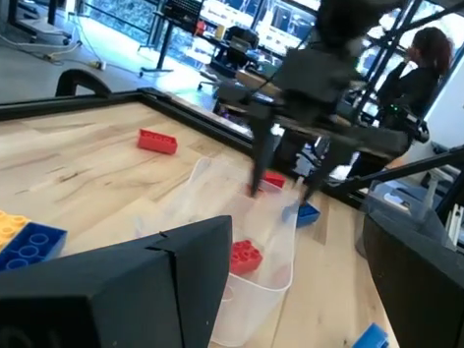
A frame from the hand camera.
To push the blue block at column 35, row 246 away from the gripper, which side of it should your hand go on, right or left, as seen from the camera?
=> Right
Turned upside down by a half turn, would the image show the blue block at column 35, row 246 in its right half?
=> Yes
